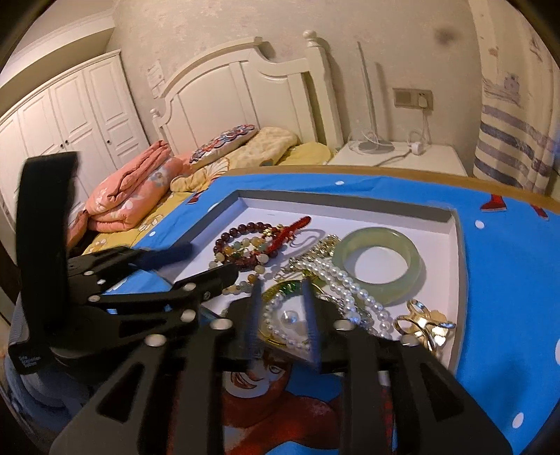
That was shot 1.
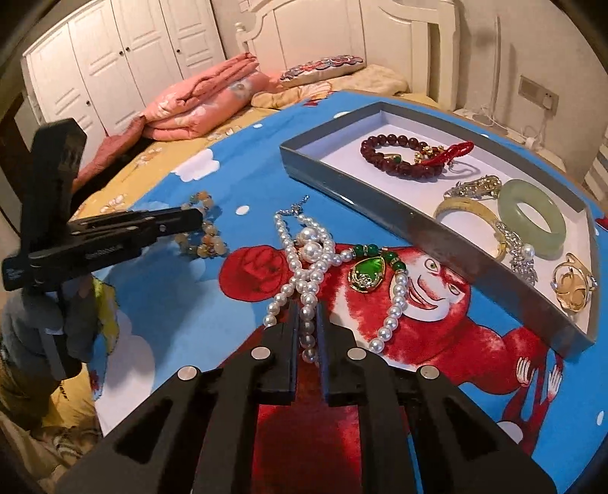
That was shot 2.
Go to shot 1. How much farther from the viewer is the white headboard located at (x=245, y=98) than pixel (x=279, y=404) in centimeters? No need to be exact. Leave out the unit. 89
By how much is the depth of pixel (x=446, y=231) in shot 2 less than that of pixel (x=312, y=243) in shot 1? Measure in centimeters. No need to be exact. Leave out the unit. 11
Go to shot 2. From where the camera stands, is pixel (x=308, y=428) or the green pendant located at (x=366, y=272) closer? pixel (x=308, y=428)
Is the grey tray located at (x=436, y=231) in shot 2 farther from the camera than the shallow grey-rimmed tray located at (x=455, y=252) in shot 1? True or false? False
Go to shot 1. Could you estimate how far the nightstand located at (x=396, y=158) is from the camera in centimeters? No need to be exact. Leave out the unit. 66
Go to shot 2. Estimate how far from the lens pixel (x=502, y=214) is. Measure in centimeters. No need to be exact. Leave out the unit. 14
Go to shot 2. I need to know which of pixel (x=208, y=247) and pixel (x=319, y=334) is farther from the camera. pixel (x=208, y=247)
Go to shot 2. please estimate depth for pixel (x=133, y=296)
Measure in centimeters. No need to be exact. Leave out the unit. 16
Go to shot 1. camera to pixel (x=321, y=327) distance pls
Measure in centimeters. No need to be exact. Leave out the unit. 8
